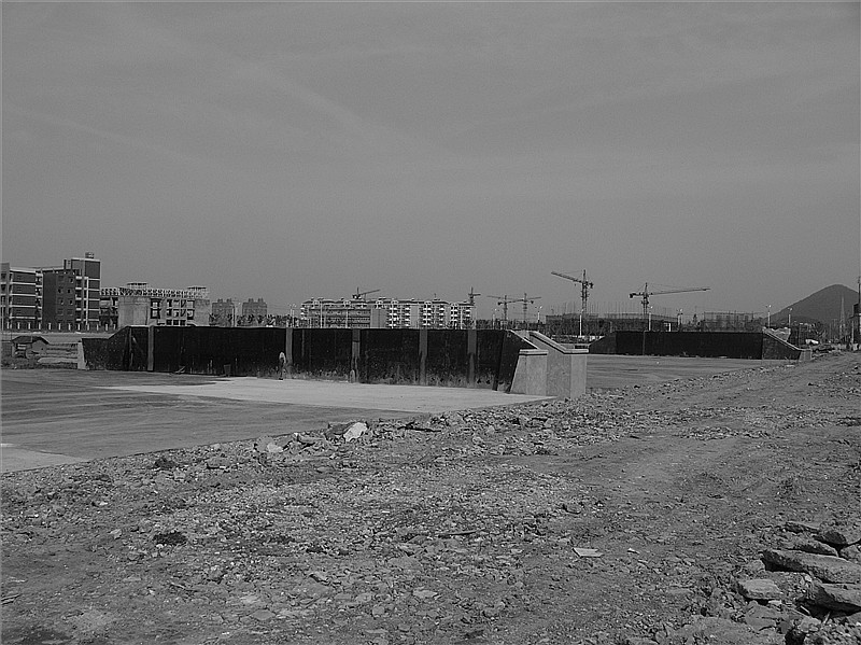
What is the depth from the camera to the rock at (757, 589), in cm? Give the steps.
Edges: (737, 589), (780, 589)
Real size parallel to the image plane ≈ 28.1 cm
Size in pixels = 780 - 737 = 43 px
Focal length ≈ 890 px
Depth = focal length * real size / size in pixels = 890 * 28.1 / 43 = 581.6 cm
